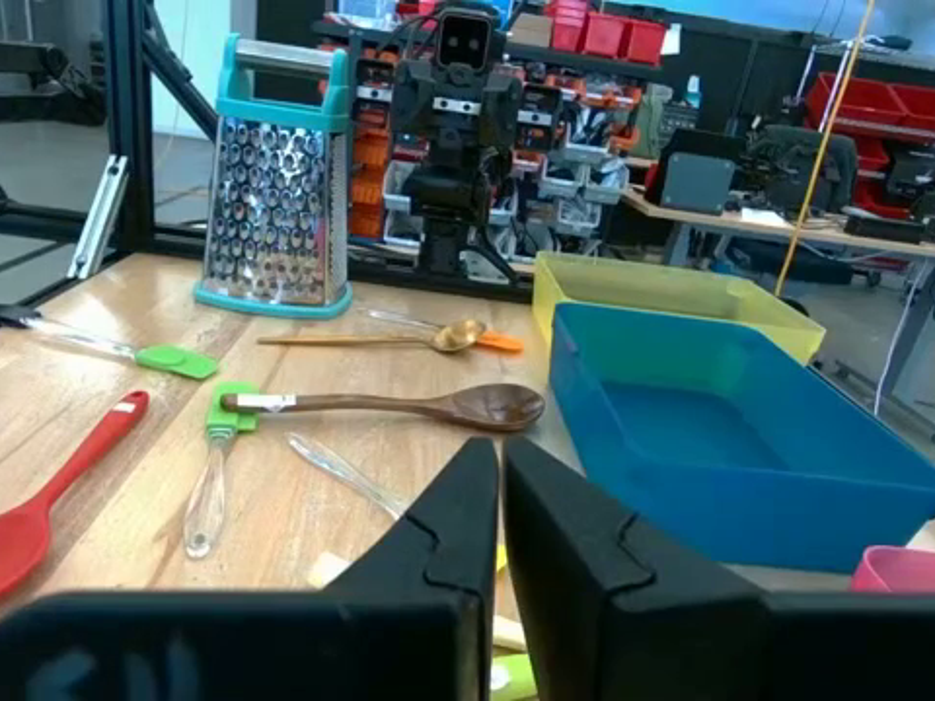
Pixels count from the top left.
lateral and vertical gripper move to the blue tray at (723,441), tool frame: Right by 216 mm, then down by 182 mm
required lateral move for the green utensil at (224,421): Left
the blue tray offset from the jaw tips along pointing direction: 346 mm
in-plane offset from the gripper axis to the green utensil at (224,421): Left by 146 mm, then down by 128 mm
